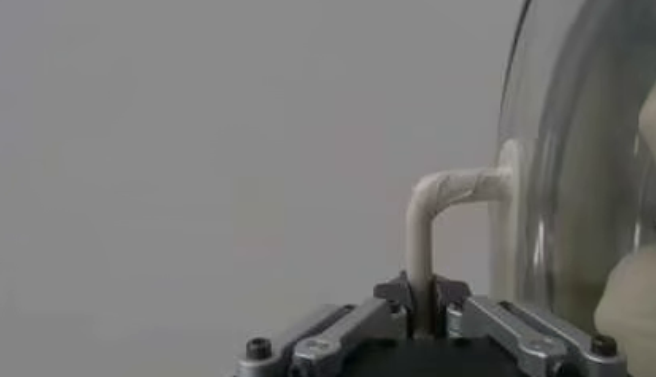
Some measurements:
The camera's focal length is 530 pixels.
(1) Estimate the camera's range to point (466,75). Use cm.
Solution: around 56.2 centimeters
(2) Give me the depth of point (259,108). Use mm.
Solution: around 564 millimeters
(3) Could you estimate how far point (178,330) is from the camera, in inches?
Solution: around 20.9 inches
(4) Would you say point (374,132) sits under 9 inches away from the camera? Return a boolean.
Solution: false
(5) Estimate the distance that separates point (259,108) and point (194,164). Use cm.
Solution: around 8.8 centimeters
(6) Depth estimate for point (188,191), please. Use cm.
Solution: around 55.1 centimeters
